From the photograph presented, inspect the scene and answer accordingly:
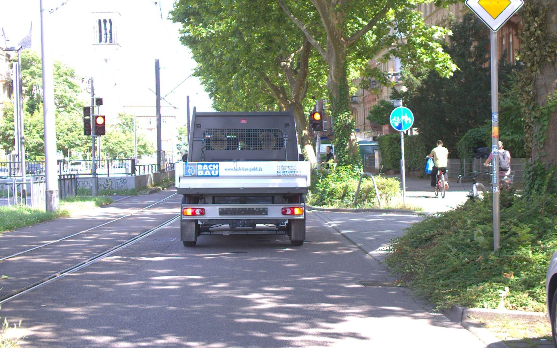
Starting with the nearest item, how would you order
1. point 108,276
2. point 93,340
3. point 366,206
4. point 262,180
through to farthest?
point 93,340 → point 108,276 → point 262,180 → point 366,206

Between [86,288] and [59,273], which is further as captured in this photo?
[59,273]

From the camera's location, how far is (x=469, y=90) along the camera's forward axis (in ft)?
148

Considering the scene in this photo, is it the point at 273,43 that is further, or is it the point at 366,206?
the point at 273,43

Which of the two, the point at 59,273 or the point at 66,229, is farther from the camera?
the point at 66,229

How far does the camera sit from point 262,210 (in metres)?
15.4

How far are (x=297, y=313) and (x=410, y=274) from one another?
277cm

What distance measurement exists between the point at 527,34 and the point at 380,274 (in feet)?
11.5

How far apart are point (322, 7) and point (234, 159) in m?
20.5

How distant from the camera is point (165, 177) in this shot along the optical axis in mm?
51679

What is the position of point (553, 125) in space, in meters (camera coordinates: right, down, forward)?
(3.06, -0.49, 11.01)

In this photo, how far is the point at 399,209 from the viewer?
24329 mm

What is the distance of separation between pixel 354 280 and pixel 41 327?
174 inches

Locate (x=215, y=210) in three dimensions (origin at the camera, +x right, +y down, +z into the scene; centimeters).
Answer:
(-94, 62, 1545)

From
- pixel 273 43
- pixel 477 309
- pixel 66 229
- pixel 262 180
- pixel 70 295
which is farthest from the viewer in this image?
pixel 273 43

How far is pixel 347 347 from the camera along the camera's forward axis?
25.4ft

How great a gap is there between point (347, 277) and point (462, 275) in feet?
9.35

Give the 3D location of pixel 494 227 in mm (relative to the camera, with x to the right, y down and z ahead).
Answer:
(2282, 589, 10400)

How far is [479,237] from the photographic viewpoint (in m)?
10.2

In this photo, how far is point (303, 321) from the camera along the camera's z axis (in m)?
9.09

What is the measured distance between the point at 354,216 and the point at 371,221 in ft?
6.67

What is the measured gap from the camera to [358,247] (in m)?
16.4

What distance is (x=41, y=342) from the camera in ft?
26.3
